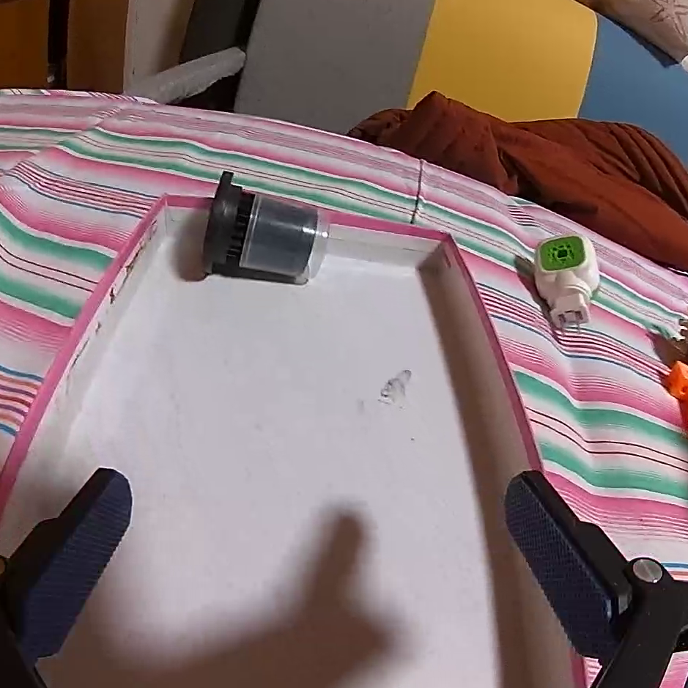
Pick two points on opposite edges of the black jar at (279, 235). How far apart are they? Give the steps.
Actual span ≈ 6.4 cm
Endpoints: (208, 220), (325, 245)
Span in pixels = √((325 − 208)² + (245 − 220)²) = 120 px
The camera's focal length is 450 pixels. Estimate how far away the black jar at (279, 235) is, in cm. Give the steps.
Distance = focal length × actual span ÷ span in pixels = 450 × 6.4 ÷ 120 = 24.0 cm
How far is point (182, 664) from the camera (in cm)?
10.8
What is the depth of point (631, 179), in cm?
52.3
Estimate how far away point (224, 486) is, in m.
0.159
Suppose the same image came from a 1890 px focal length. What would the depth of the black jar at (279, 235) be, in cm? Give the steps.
Distance = focal length × actual span ÷ span in pixels = 1890 × 6.4 ÷ 120 = 100.8 cm
